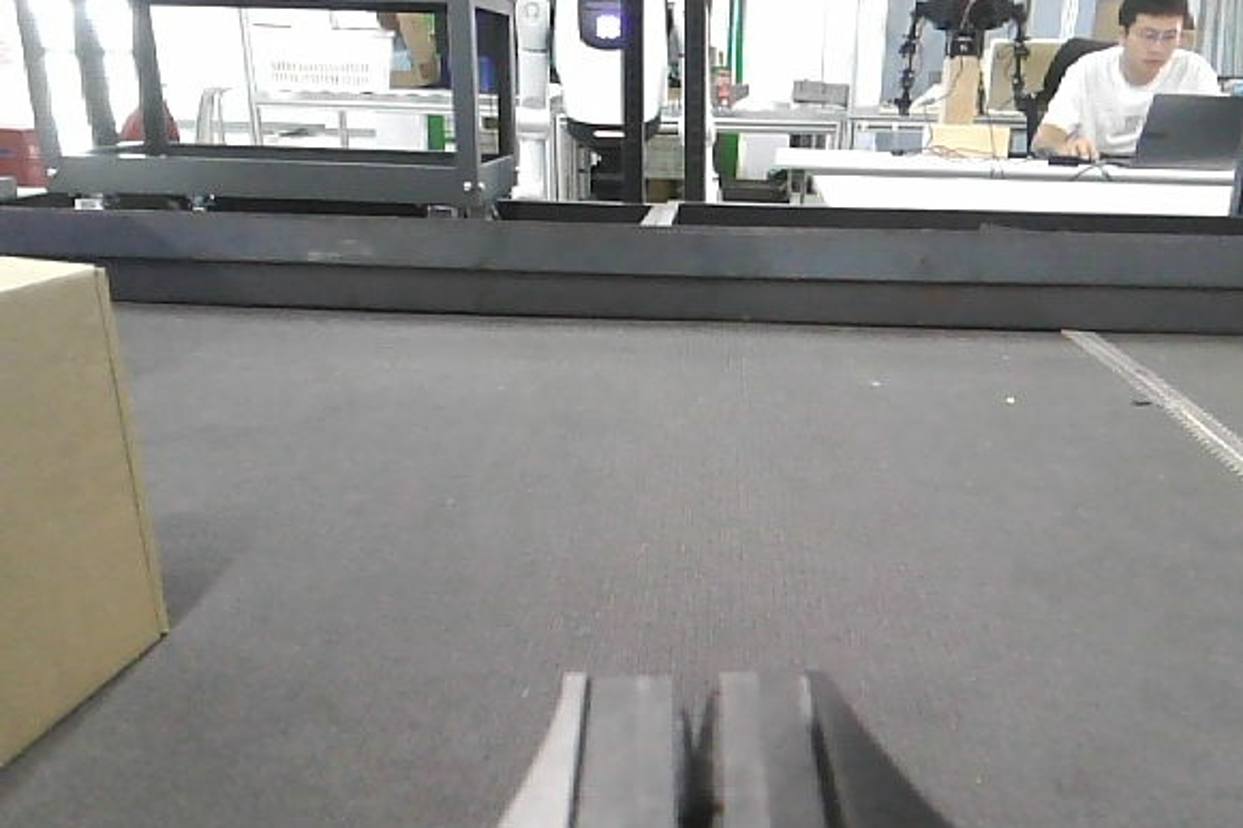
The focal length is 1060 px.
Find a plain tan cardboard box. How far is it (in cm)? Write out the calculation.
Position in the image: (82, 608)
Opposite edges: (84, 266), (84, 698)
Apparent size = 698 − 266 = 432 px
Real size ≈ 15.9 cm
Distance = focal length × real size / apparent size = 1060 × 15.9 / 432 = 39.0 cm
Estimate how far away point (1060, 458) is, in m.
0.661
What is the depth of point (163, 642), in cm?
44.0
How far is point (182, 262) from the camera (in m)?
0.981
